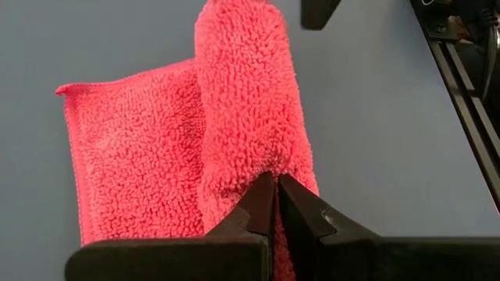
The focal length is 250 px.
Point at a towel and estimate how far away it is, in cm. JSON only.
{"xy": [181, 129], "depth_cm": 13.2}
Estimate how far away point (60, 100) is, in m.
0.131
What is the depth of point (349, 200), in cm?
12.5
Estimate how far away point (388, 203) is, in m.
0.126
